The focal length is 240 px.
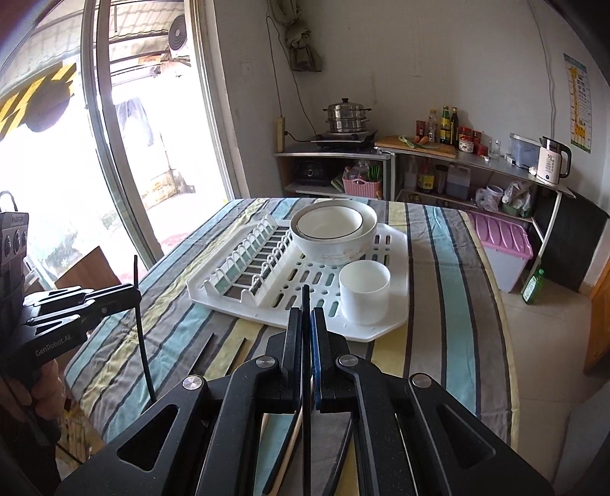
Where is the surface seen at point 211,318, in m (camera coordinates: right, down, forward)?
(-0.151, 0.103, 0.358)

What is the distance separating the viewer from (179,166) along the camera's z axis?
295.3 centimetres

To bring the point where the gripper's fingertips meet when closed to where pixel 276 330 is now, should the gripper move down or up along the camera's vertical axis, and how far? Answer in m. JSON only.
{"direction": "down", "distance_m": 0.070}

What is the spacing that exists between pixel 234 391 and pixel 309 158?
61.72 inches

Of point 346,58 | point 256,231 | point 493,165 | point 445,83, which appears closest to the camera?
point 256,231

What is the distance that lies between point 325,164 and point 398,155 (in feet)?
1.595

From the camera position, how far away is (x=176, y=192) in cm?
344.1

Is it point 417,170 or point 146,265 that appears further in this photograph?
point 417,170

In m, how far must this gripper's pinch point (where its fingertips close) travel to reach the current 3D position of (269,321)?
0.207

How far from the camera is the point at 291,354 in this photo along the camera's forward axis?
8.3 cm

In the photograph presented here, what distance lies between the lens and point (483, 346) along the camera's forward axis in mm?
238

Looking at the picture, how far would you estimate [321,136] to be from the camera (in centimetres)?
123.5

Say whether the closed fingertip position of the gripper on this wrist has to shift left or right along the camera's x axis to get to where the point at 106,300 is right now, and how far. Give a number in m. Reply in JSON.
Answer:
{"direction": "left", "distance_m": 0.157}

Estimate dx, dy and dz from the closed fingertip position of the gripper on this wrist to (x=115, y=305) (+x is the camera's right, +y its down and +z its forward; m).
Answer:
(-0.153, 0.003, 0.013)

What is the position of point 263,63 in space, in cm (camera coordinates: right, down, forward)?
(-24.5, -117.4, 106.4)

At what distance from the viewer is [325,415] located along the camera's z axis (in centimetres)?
21.8

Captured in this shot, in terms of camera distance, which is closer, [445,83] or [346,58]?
[445,83]

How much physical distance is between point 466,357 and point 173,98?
3337 millimetres

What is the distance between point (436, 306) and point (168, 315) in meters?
0.458

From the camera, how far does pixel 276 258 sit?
1.374 ft

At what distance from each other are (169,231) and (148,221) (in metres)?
1.627

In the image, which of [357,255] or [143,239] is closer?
[357,255]

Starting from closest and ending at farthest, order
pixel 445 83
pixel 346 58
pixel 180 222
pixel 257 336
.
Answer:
pixel 257 336 < pixel 445 83 < pixel 346 58 < pixel 180 222

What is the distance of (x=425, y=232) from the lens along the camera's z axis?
46.9cm

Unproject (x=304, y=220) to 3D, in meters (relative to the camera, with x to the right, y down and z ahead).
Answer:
(0.001, -0.065, 0.432)

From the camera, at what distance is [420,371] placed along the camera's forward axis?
0.788 feet

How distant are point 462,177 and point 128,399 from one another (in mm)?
1702
